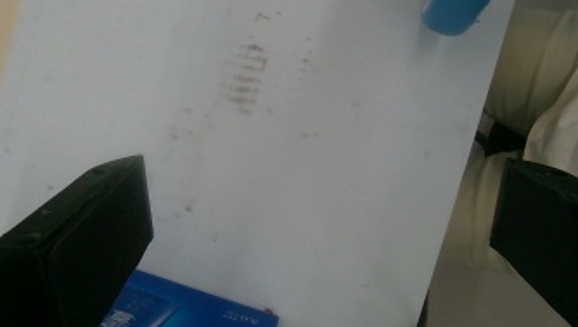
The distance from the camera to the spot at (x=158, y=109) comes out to forty centimetres.
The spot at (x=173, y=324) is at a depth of thirty-three centimetres.
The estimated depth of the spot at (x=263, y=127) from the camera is forty centimetres.
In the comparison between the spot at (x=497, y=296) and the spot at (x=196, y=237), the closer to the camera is the spot at (x=196, y=237).
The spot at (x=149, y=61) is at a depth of forty centimetres.
